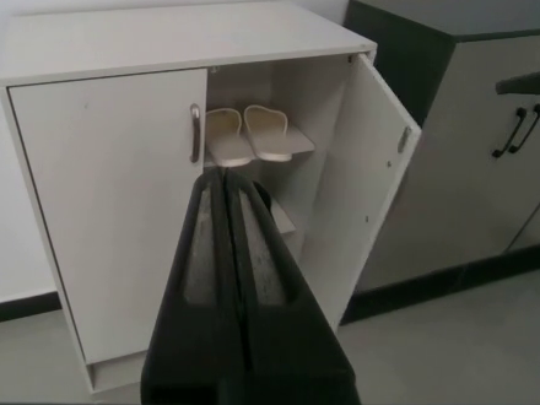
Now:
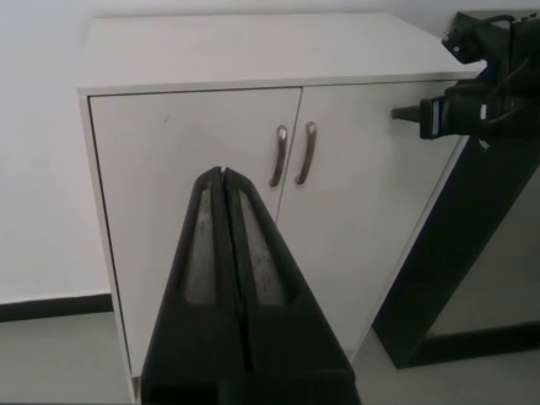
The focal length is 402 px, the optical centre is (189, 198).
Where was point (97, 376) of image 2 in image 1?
[53, 372]
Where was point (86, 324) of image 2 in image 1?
[37, 324]
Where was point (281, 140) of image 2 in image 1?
[195, 118]
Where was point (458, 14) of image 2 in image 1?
out of view
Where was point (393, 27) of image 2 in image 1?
[291, 14]
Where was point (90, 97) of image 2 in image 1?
[9, 88]
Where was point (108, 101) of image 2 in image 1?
[28, 90]
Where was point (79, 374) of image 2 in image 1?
[34, 373]
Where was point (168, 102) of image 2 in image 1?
[85, 89]
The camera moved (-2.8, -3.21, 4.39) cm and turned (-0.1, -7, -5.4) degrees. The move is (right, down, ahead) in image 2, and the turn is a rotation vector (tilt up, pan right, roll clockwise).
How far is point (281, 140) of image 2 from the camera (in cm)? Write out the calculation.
Same point in image 1: (195, 118)
Lens distortion: small
Corrected for the turn = (195, 118) rotated by (0.1, 7, 5.4) degrees = (252, 120)
Parallax in x = 252 − 281 = -29 px
Pixels from centre = 252 − 189 = 63 px
Depth = (focal length × move right − pixels from centre × move ahead) ÷ parallax = (402 × (-2.8) − 63 × 4.39) ÷ (-29) = (-1125.6 − 276.57) ÷ (-29) = -1402.17 ÷ (-29) = 48.4 cm
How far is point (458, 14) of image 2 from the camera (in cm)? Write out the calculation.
Same point in image 1: out of view, so can't triangulate
Depth ≈ 69.8 cm
